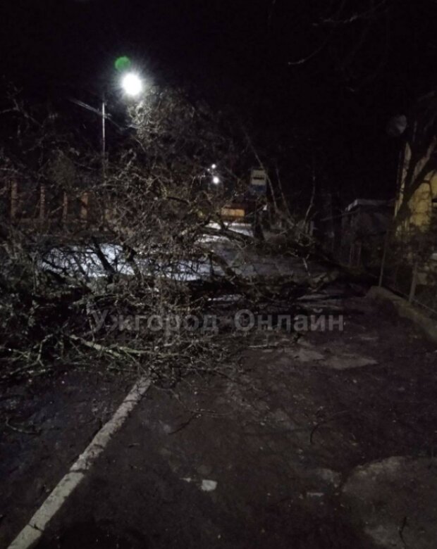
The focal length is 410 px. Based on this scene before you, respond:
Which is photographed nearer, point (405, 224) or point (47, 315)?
point (47, 315)

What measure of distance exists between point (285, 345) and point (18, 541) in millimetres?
4201

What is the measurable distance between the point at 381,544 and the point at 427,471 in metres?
0.90

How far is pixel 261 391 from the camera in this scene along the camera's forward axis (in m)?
4.52

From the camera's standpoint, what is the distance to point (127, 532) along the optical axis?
8.52 ft

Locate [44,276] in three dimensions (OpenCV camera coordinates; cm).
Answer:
(-244, 3, 582)

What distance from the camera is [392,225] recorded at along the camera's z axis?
39.4 feet

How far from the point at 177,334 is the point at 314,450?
2.16m

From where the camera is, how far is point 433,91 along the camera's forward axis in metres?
12.1

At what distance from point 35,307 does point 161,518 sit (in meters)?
3.18

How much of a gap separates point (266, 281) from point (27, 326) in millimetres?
4285

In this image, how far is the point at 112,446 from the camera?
3449 mm

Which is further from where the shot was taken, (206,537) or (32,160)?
(32,160)

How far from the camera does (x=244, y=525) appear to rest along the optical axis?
266cm

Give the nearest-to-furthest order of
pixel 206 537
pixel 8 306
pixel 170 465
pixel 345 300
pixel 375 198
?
pixel 206 537 → pixel 170 465 → pixel 8 306 → pixel 345 300 → pixel 375 198

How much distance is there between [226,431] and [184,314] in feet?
7.37

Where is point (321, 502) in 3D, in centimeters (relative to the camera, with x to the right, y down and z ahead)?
(72, 158, 288)

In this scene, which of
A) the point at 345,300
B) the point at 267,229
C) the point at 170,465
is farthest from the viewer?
the point at 267,229

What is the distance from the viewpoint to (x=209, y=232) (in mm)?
6941

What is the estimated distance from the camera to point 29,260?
18.3ft

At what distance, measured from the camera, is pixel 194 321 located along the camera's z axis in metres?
6.29

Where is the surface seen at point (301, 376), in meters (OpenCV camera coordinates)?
(0.99, 1.23, 4.95)

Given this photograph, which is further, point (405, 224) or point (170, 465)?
point (405, 224)
